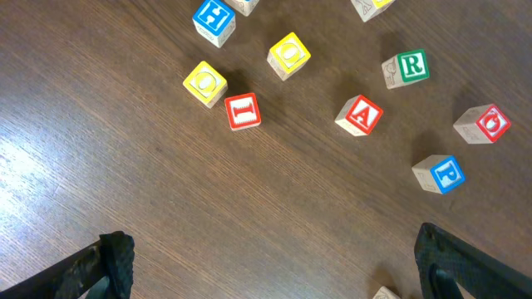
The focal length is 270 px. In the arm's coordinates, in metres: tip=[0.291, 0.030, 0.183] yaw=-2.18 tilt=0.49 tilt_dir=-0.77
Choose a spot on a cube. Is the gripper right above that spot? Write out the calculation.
Cube: at (480, 125)
Spot straight below the gripper: (249, 186)
Gap right in the image ≈ 0.238 m
Gap up in the image ≈ 0.066 m
Image right, in the arm's axes = (cos(yaw), sin(yaw)) = (cos(-2.18), sin(-2.18)) = (-0.572, -0.820)
Image up, in the arm's axes = (-sin(yaw), cos(yaw)) = (0.820, -0.572)
Move = gap right * image right + gap up * image up = 0.238 * (-0.572, -0.820) + 0.066 * (0.820, -0.572) = (-0.082, -0.233) m
Goal = tip + move = (0.291, 0.030) + (-0.082, -0.233) = (0.209, -0.203) m
Length of the move = sqrt((-0.082)^2 + (-0.233)^2) = 0.247 m
Lined up (within 0.02 m)? 0.247 >= 0.02, so no
